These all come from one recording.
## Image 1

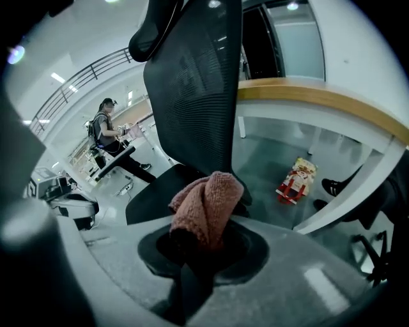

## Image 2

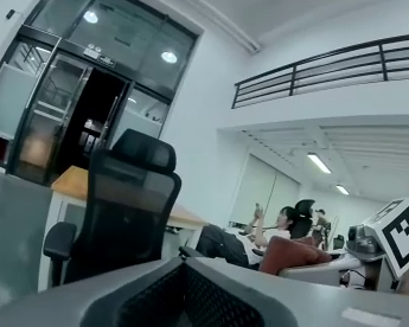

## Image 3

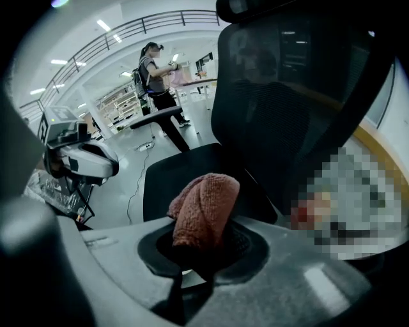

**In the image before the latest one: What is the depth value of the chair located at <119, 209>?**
78.2 centimeters or so.

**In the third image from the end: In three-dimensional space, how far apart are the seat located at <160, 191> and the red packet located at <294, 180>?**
That's roughly 88.6 centimeters.

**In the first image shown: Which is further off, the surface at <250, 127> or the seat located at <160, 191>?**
The surface at <250, 127> is farther.

